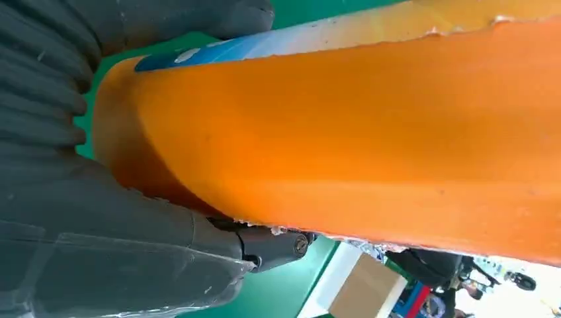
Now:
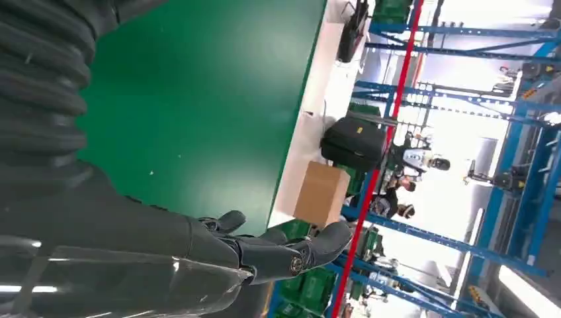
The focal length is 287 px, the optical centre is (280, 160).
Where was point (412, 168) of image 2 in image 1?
[483, 275]
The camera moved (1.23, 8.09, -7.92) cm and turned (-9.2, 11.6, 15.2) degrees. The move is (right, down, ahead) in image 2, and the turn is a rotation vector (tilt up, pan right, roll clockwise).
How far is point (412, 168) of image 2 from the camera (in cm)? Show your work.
Match in image 1: (483, 275)
Lens distortion: small
Corrected for the turn = (483, 275) rotated by (9.2, -11.6, -15.2) degrees = (415, 174)
Shift in y = 174 - 168 = 6 px, too small to triangulate
Depth ~ 402.9 cm
